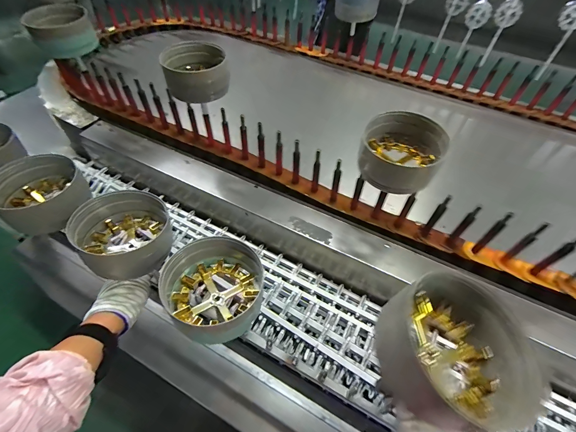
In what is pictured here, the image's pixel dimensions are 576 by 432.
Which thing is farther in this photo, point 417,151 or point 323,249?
point 323,249

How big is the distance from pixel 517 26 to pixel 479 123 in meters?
1.308

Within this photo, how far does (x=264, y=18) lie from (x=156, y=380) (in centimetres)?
146.5

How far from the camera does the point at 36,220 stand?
503 mm

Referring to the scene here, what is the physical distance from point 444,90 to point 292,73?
67.5 cm

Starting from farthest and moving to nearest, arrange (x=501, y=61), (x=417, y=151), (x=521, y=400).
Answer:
1. (x=501, y=61)
2. (x=417, y=151)
3. (x=521, y=400)

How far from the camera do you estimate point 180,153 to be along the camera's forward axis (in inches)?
32.90

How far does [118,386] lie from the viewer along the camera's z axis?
3.459 feet

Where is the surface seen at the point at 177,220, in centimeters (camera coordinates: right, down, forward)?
(-29.3, 1.1, 77.5)

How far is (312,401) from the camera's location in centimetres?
61.1

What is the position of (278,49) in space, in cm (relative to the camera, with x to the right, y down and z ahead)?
(-3.7, -68.6, 120.6)

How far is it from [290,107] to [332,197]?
943 millimetres

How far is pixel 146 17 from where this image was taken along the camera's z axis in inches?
50.18

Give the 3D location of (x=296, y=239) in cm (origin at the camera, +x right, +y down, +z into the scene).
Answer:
(2.2, 6.2, 77.0)

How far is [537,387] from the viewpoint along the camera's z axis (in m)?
0.260

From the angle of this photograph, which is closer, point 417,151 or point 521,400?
point 521,400

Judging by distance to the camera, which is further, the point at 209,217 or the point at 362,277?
the point at 209,217

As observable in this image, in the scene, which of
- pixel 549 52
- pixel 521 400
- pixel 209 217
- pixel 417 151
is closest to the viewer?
pixel 521 400

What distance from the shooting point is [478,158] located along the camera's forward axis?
40.02 inches

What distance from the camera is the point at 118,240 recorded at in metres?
0.505

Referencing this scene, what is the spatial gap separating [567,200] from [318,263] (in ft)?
3.186

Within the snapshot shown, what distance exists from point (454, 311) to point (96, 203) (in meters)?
0.538

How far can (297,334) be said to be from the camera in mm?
619
